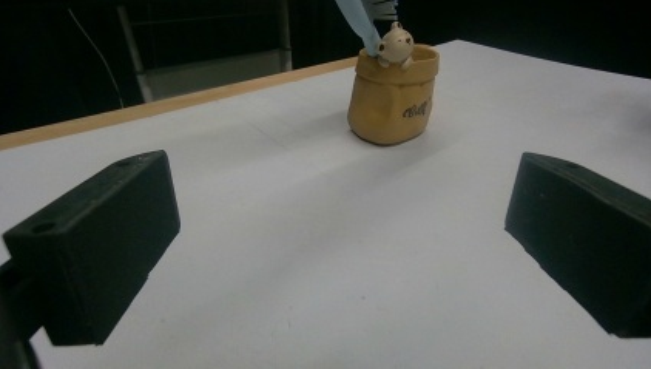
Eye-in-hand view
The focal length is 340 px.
the holder at (392,94) range from camera: 29 cm
the spot at pixel (333,128) camera depth: 35 cm
closest to lens, the spot at pixel (539,331) or the spot at pixel (28,199): the spot at pixel (539,331)
extra depth of the spot at pixel (170,121) over the spot at pixel (421,300): 19 cm
the spot at pixel (224,298) camera range: 18 cm
